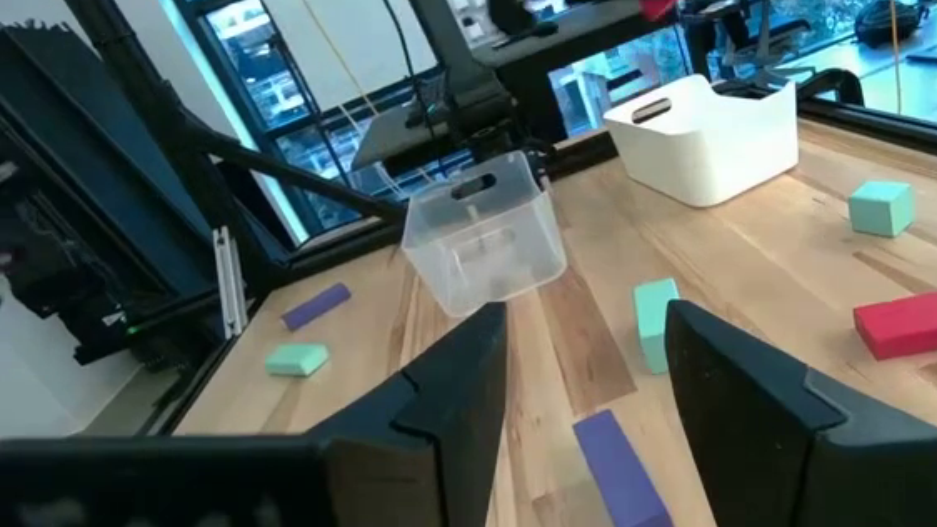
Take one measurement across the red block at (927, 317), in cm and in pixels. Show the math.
Physical span ≈ 3.3 cm
Edges: (923, 294), (933, 350)
Apparent span = sqrt((933 - 923)^2 + (350 - 294)^2) = 57 px
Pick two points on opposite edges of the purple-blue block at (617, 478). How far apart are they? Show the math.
Physical span ≈ 2.4 cm
Edges: (599, 487), (643, 466)
Apparent span = sqrt((643 - 599)^2 + (487 - 466)^2) = 49 px
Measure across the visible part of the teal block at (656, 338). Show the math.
Physical span ≈ 6.3 cm
Edges: (656, 282), (656, 372)
Apparent span = 372 - 282 = 90 px
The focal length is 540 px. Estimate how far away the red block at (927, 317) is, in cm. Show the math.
Depth = focal length * physical span / apparent span = 540 * 3.3 / 57 = 31.3 cm
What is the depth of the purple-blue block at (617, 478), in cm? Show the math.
Depth = focal length * physical span / apparent span = 540 * 2.4 / 49 = 26.4 cm
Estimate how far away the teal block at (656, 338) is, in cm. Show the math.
Depth = focal length * physical span / apparent span = 540 * 6.3 / 90 = 37.8 cm
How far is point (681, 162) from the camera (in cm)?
50.5
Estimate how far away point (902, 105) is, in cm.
258.7
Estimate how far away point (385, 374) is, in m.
0.456
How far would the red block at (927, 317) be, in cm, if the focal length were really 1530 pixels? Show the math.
Depth = focal length * physical span / apparent span = 1530 * 3.3 / 57 = 88.6 cm
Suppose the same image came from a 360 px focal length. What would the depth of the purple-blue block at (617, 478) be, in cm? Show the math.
Depth = focal length * physical span / apparent span = 360 * 2.4 / 49 = 17.6 cm
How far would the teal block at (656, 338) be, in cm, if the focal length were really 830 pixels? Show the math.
Depth = focal length * physical span / apparent span = 830 * 6.3 / 90 = 58.1 cm
